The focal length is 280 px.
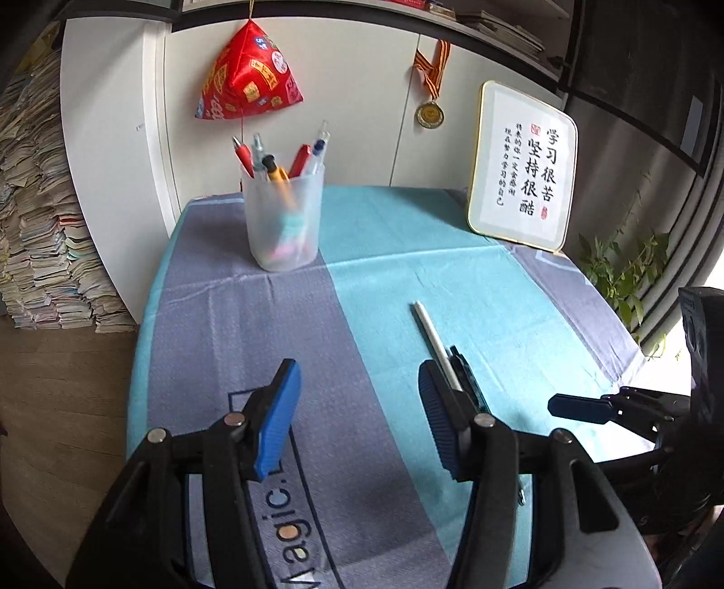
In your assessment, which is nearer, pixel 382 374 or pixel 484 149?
pixel 382 374

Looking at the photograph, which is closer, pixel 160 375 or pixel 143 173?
pixel 160 375

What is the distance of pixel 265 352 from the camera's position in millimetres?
195

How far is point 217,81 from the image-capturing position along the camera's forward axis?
0.926ft

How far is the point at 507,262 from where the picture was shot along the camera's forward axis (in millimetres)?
327

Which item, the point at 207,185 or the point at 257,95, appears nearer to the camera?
the point at 257,95

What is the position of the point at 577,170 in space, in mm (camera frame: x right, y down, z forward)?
(693, -407, 630)

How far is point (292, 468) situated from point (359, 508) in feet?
0.153

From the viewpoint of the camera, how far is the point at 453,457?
69 millimetres

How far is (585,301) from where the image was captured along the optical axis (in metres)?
0.305

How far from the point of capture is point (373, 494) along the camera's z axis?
0.443ft

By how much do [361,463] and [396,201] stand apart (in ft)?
1.148

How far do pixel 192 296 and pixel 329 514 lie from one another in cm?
20.7

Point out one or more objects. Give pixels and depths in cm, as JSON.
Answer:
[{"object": "red pyramid ornament", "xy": [249, 75], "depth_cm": 27.9}, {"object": "medal", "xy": [430, 113], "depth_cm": 52.0}]

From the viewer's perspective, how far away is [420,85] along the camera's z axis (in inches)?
18.80

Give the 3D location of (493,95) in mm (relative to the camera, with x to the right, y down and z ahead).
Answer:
(187, -288, 290)

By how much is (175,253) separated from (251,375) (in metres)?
0.179

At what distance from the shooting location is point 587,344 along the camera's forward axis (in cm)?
24.6
